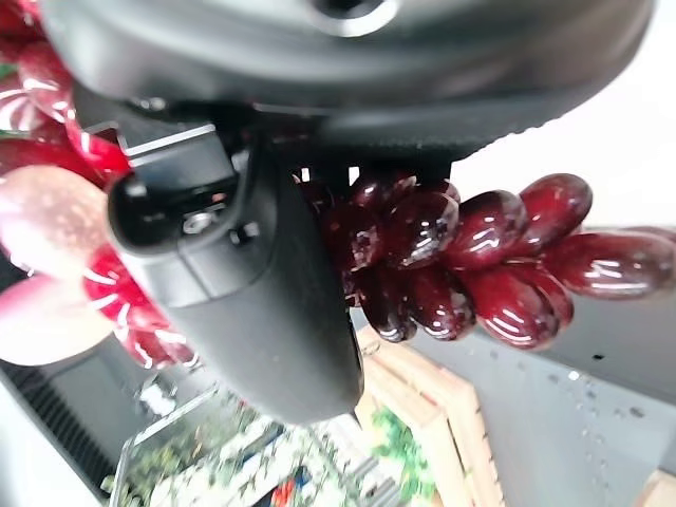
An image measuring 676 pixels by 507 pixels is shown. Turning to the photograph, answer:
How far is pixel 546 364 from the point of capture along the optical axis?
15.95 inches

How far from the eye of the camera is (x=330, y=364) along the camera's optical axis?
8.3 cm

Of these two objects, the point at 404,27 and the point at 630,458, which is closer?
the point at 404,27

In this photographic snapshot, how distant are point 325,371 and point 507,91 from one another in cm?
7.0

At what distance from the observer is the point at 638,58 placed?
19.66 inches

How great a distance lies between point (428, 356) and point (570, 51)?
68.3cm

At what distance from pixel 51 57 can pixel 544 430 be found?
606 millimetres

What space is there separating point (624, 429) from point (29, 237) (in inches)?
20.41

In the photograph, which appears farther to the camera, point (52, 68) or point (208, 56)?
point (52, 68)

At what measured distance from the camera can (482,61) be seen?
0.148ft

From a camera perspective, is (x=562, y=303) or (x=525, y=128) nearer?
(x=525, y=128)

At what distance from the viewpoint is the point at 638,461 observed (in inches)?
13.73

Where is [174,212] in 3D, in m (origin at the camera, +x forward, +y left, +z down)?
(0.060, 0.030, -0.010)

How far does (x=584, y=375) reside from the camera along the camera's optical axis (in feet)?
1.21

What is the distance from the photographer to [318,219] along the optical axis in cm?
9.5

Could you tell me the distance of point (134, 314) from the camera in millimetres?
94

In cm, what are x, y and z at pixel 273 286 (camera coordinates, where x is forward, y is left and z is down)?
(6.1, 1.2, 0.4)
